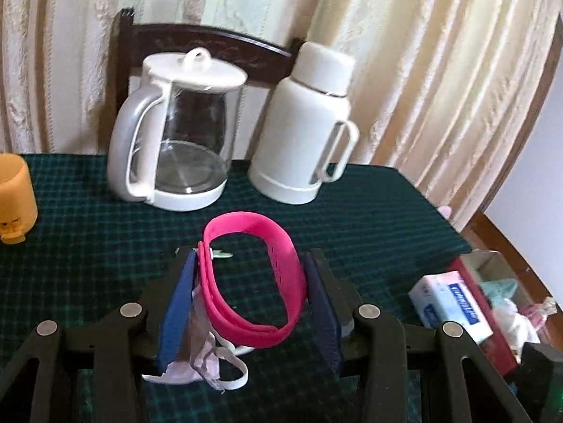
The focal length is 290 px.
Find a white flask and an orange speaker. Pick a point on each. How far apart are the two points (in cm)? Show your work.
White flask: at (306, 127), depth: about 40.5 cm
Orange speaker: at (7, 194), depth: about 22.7 cm
Gap across the image: about 34.3 cm
Depth gap = 40.5 - 22.7 = 17.8 cm
Straight-line distance = sqrt(gap across the image^2 + depth gap^2) = sqrt(34.3^2 + 17.8^2) = 38.6 cm
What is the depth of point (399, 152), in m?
0.83
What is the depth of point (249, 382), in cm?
22.3
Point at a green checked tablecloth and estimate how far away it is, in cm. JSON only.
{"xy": [68, 265], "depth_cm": 26.6}
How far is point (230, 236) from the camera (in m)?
0.38
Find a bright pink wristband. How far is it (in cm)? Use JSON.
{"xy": [253, 279], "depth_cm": 32.8}
